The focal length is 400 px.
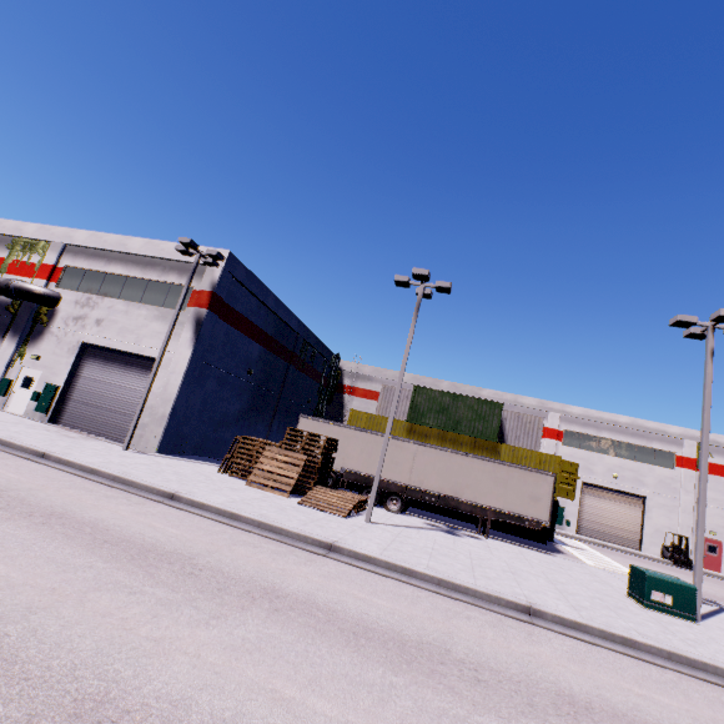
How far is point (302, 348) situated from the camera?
109ft

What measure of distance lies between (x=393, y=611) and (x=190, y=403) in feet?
55.6

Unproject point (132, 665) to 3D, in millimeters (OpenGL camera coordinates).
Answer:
(-2459, -3285, -4445)

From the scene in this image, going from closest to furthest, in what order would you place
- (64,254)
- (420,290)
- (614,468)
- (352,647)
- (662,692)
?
(352,647) < (662,692) < (420,290) < (64,254) < (614,468)

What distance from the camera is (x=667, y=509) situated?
32.5 m

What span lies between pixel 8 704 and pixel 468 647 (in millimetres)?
6230

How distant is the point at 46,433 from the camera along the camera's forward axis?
682 inches

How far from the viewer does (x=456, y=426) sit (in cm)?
2753

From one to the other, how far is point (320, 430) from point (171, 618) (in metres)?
19.5

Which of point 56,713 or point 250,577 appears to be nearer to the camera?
point 56,713

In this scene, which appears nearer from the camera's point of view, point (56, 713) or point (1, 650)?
point (56, 713)

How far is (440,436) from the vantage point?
27.8m

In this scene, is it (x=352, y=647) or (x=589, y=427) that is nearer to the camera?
(x=352, y=647)

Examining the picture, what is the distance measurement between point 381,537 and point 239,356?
1565 cm

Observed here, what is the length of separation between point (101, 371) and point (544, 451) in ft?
112

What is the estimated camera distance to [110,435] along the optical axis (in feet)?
68.4

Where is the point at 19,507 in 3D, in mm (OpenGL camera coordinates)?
(-7000, -2992, -8504)

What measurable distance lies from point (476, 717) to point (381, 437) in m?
19.1

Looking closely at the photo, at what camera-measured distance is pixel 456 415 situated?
2772cm

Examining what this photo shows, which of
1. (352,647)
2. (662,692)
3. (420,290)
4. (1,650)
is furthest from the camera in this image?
(420,290)

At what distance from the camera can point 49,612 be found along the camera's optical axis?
5.08m

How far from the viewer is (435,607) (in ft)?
27.8

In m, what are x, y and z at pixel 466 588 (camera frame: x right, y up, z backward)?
(2.54, -5.50, -9.63)
